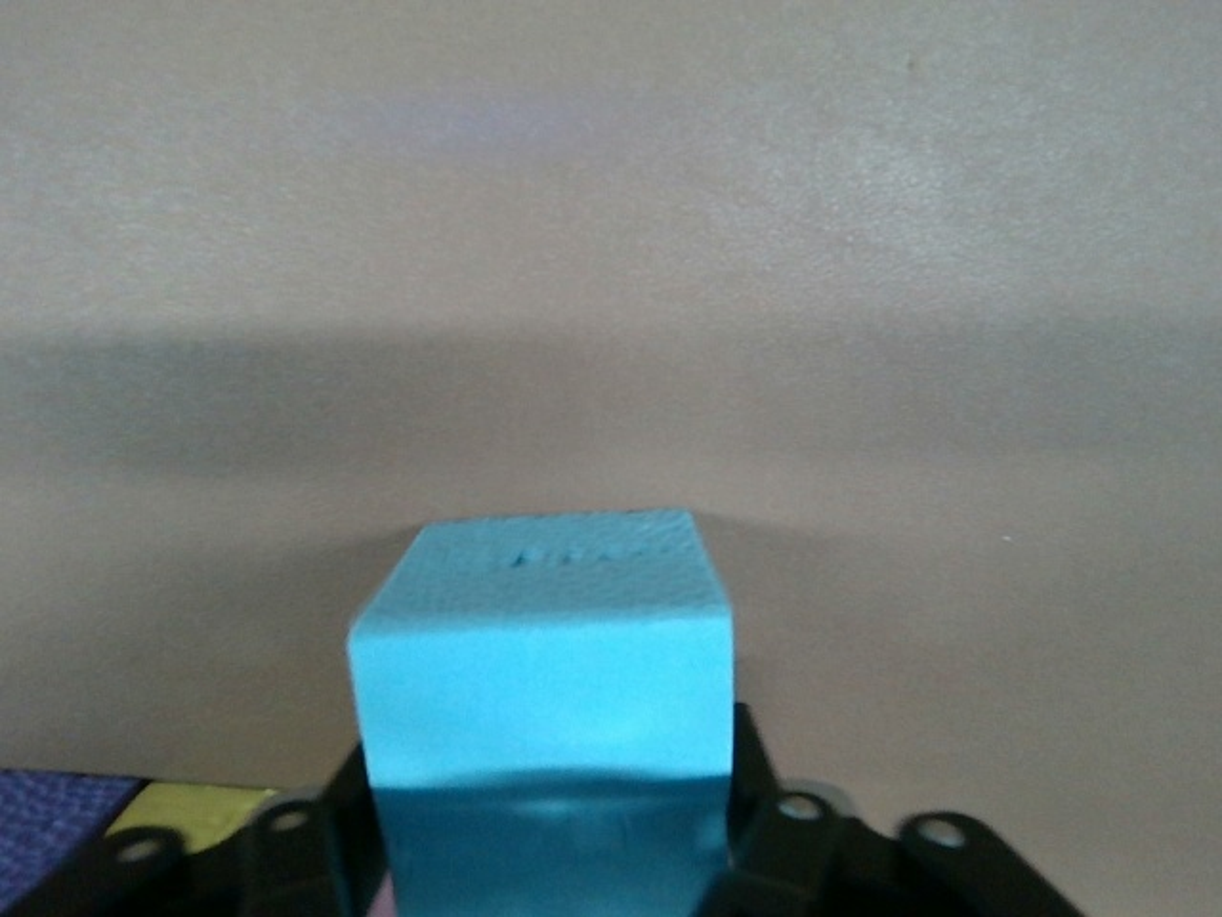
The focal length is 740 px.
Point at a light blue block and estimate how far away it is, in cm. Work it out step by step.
Pixel: (545, 658)
Edges: (358, 713), (730, 713)
Size in pixels = 730 - 358 = 372 px
True size ~ 5.9 cm
Distance = focal length * true size / size in pixels = 740 * 5.9 / 372 = 11.7 cm
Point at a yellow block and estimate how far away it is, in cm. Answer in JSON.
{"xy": [205, 812], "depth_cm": 17.3}
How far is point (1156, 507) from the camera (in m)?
0.173
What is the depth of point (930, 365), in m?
0.164
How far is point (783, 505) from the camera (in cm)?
17.0
